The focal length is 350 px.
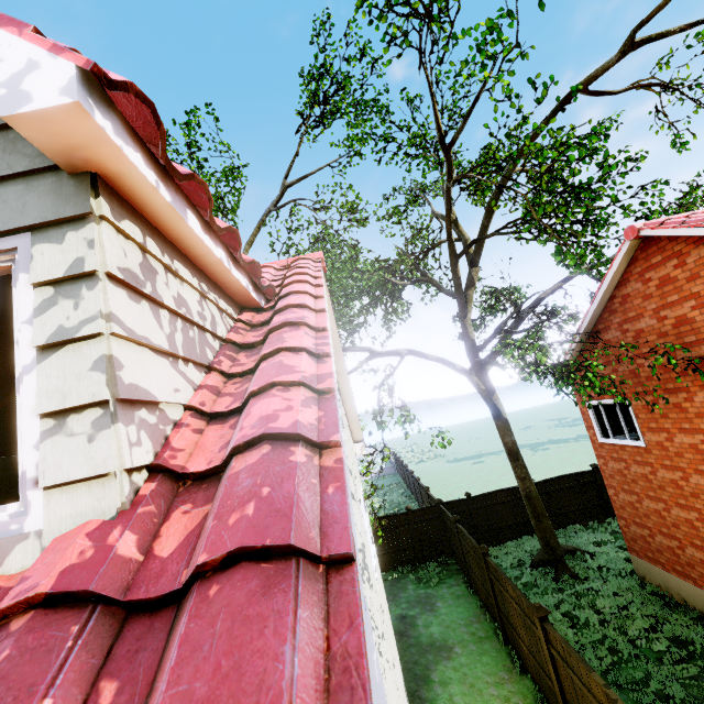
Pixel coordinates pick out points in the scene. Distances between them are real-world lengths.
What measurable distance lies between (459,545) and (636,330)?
9696mm

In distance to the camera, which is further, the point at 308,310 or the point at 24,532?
the point at 308,310

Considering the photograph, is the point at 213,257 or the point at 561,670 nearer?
the point at 213,257

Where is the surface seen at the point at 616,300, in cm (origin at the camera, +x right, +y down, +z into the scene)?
(743, -144, 989)

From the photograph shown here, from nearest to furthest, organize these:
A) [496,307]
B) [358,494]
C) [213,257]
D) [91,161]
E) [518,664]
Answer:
[91,161] → [213,257] → [358,494] → [518,664] → [496,307]

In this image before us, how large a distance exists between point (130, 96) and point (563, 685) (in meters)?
10.3

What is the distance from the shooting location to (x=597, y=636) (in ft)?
30.9

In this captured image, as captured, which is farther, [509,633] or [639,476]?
[639,476]

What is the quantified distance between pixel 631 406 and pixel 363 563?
990 cm

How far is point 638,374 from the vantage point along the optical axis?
31.8ft

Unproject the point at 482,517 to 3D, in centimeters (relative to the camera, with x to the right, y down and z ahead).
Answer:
(609, 774, 1645)

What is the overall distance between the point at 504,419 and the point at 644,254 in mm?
7167

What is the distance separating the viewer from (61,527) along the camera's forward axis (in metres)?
1.17

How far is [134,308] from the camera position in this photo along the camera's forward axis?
150cm

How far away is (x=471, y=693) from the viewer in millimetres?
8539

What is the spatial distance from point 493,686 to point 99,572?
11491mm

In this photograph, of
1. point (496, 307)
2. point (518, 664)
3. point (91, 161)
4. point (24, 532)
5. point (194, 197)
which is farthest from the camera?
point (496, 307)

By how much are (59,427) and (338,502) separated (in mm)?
1014

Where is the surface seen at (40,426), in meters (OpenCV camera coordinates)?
(-1.10, 0.26, 1.24)

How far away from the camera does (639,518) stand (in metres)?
10.9

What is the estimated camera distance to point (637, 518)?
1097 cm

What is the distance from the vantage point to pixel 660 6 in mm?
8188

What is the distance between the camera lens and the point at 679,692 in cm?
741
